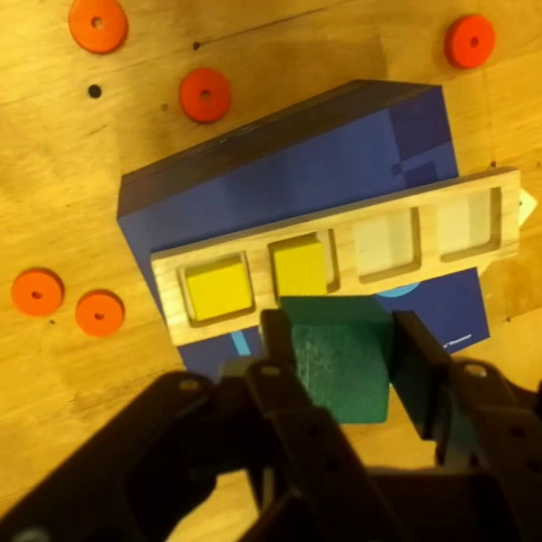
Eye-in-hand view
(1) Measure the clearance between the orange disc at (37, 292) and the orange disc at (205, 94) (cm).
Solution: 15.5 cm
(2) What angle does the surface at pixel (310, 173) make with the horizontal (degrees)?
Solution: 0°
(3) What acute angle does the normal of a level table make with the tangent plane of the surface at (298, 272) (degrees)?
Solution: 88°
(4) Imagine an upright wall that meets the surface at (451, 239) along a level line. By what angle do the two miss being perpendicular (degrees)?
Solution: 5°
